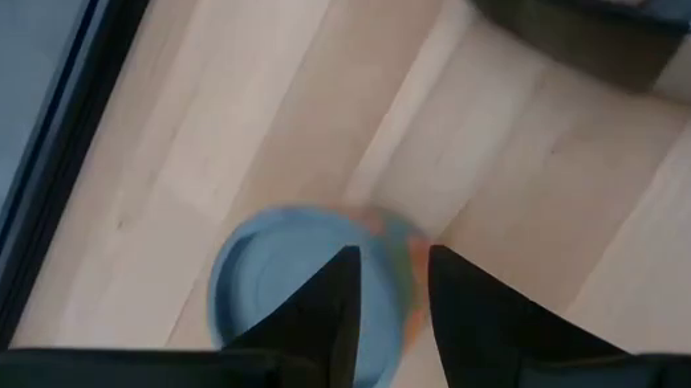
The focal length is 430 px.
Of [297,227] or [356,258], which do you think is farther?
[297,227]

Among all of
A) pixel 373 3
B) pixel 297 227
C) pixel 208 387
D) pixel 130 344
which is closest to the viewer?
pixel 208 387

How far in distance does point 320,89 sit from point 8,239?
19.4 cm

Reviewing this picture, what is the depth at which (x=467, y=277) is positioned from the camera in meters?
0.085

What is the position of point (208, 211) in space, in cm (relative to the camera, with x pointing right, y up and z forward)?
(-6.6, -0.8, 20.8)

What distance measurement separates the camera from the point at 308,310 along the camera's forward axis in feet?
0.231

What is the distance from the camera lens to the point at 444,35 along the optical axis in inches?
6.61

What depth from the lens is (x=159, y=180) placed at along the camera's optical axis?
0.220 meters

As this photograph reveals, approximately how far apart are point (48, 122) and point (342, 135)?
163 millimetres

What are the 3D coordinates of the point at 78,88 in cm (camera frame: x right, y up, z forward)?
(-13.8, 5.5, 22.2)

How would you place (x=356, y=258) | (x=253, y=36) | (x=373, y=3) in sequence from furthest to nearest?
1. (x=253, y=36)
2. (x=373, y=3)
3. (x=356, y=258)

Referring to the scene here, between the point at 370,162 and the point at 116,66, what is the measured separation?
15.2 centimetres

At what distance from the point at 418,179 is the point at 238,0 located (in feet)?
0.403

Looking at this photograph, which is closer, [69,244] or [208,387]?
[208,387]

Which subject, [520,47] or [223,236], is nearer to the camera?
[520,47]

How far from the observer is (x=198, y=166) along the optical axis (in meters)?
0.211

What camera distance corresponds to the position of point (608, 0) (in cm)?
10.4

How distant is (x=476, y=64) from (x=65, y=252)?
239 millimetres

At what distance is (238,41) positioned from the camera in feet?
0.668

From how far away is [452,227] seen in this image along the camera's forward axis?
16.5 centimetres

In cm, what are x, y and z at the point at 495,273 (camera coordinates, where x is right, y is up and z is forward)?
(5.6, -3.0, 15.9)

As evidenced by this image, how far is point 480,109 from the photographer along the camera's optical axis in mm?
162

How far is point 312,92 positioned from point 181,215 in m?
0.091
